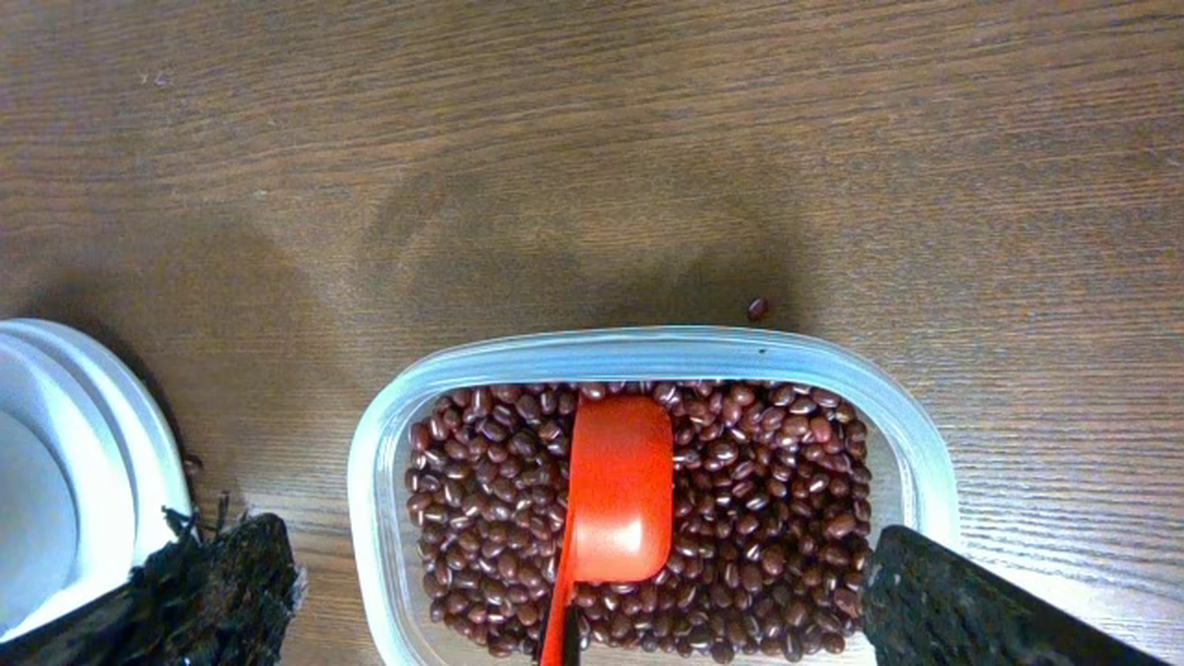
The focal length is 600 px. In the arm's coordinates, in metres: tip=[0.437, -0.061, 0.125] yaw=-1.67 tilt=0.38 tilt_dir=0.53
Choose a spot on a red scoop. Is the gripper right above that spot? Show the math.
Red scoop: pixel (620, 485)
Going straight down, the gripper lands at: (648, 427)
Offset right in the picture ≈ -0.005 m
Offset up in the picture ≈ -0.012 m
Picture right, in the arm's axes = (cos(yaw), sin(yaw)) = (cos(-1.67), sin(-1.67)) = (-0.099, -0.995)
Picture up, in the arm's axes = (-sin(yaw), cos(yaw)) = (0.995, -0.099)
Move = offset right × picture right + offset up × picture up = -0.005 × (-0.099, -0.995) + (-0.012) × (0.995, -0.099) = (-0.011, 0.006) m
Goal = tip + move = (0.437, -0.061) + (-0.011, 0.006) = (0.426, -0.055) m
Length of the move = √((-0.011)² + 0.006²) = 0.013 m
Lined up (within 0.02 m)? 0.013 < 0.02, so yes
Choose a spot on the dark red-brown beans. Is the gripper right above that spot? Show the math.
Dark red-brown beans: pixel (777, 500)
Going straight down, the gripper lands at: (648, 427)
Offset right in the picture ≈ 0.037 m
Offset up in the picture ≈ -0.024 m
Picture right, in the arm's axes = (cos(yaw), sin(yaw)) = (cos(-1.67), sin(-1.67)) = (-0.099, -0.995)
Picture up, in the arm's axes = (-sin(yaw), cos(yaw)) = (0.995, -0.099)
Move = offset right × picture right + offset up × picture up = 0.037 × (-0.099, -0.995) + (-0.024) × (0.995, -0.099) = (-0.028, -0.034) m
Goal = tip + move = (0.437, -0.061) + (-0.028, -0.034) = (0.409, -0.095) m
Length of the move = √((-0.028)² + (-0.034)²) = 0.044 m
Lined up (within 0.02 m)? 0.044 ≥ 0.02, so no
